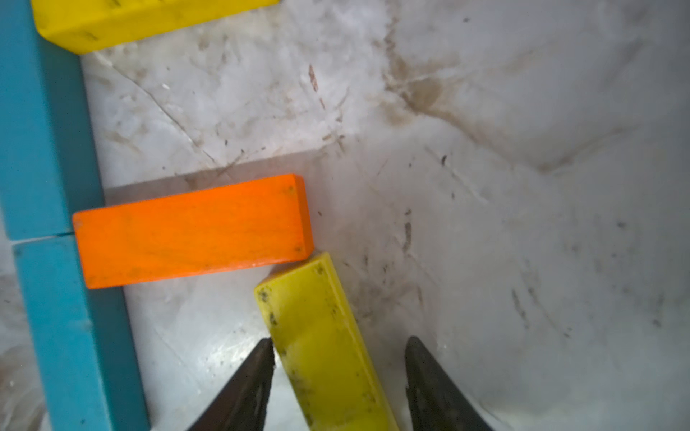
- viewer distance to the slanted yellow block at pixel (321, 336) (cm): 9
